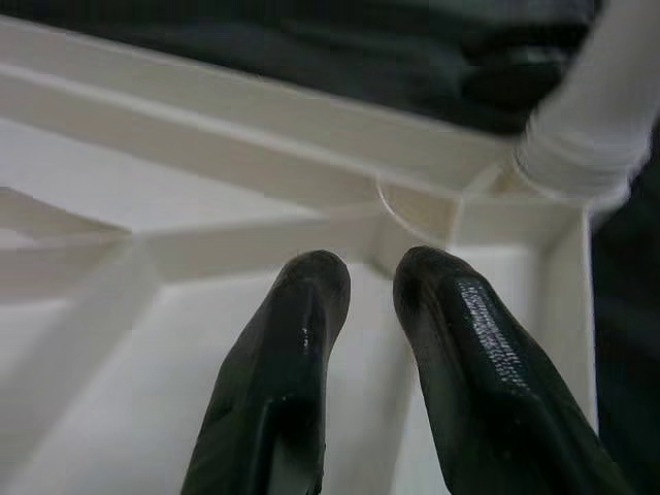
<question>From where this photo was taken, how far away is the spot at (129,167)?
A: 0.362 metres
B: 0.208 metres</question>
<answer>B</answer>
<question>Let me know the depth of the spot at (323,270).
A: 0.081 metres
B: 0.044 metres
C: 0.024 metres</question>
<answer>A</answer>
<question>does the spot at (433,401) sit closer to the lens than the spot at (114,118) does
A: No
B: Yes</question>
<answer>B</answer>
